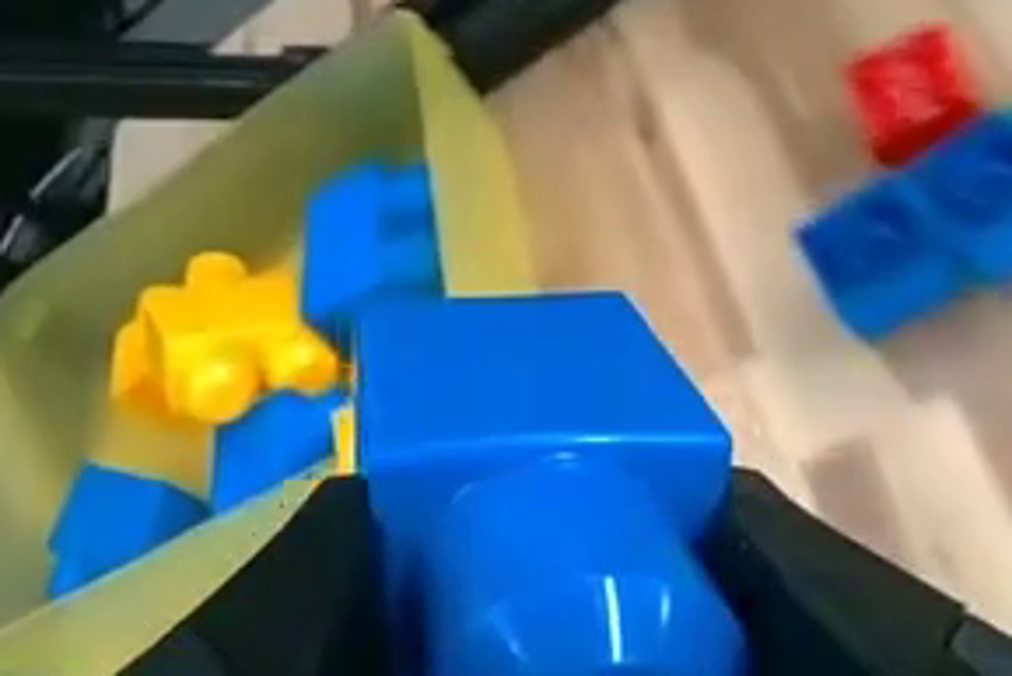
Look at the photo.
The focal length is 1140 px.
A cursor meant for the large blue block near (887, 271) was placed on the big blue brick near (372, 232) by mistake. Which direction, as seen in this photo, corrects it: right or left?
right
If I tell a helper to swap the large blue block near (887, 271) with the big blue brick near (372, 232), in which direction would they carry the big blue brick near (372, 232) across the image, left or right?
right
